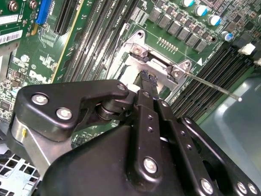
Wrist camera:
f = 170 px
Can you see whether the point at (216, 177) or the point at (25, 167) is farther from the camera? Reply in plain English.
Of the two, the point at (216, 177) and the point at (25, 167), the farther is the point at (25, 167).

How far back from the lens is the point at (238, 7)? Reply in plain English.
The point at (238, 7) sits 5.6 inches from the camera.

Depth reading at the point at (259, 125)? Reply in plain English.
Relative to the camera, the point at (259, 125) sits at a depth of 5.8 inches.

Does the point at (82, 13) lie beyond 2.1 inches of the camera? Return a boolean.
True

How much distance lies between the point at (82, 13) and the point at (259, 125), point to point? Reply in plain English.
The straight-line distance between the point at (82, 13) and the point at (259, 125) is 6.9 inches.

